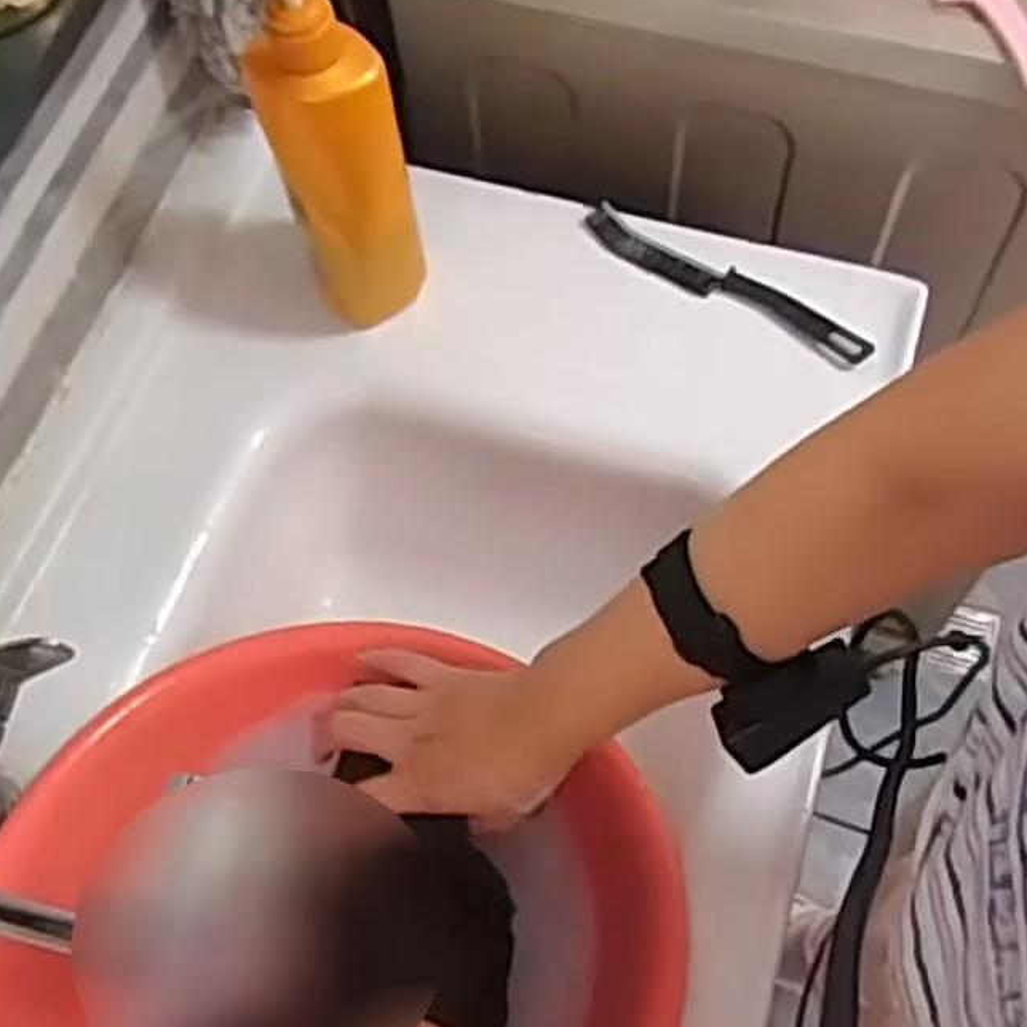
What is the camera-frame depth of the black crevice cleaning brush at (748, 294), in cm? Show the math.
Opposite edges: (585, 217), (869, 358)
Real size across the line of sight: about 21.3 cm
Size in the image = sqrt((869 - 585)^2 + (358 - 217)^2) = 317 px
Focal length: about 1190 px
Depth = focal length * real size / size in the image = 1190 * 21.3 / 317 = 80.0 cm
